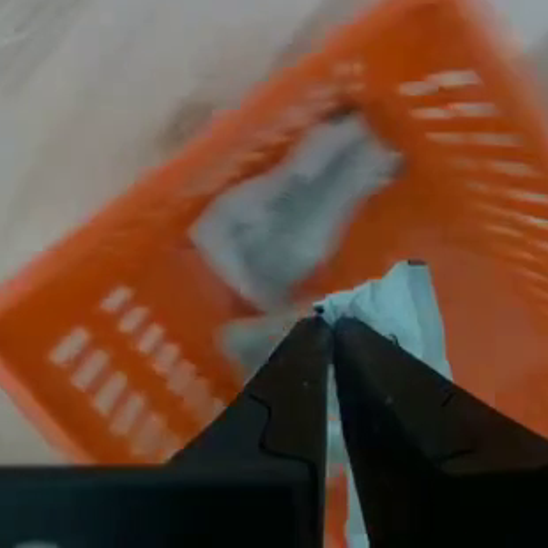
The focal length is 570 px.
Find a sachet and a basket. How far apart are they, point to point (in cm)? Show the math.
Sachet: at (294, 221), depth ≈ 15.5 cm
Basket: at (144, 345), depth ≈ 15.4 cm
Difference in the image plane ≈ 5.2 cm
Depth difference = 15.5 - 15.4 = 0.1 cm
Distance = sqrt(difference in the image plane^2 + depth difference^2) = sqrt(5.2^2 + 0.1^2) = 5.2 cm
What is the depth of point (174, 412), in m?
0.149
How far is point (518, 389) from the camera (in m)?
0.166
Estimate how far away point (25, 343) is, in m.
0.117
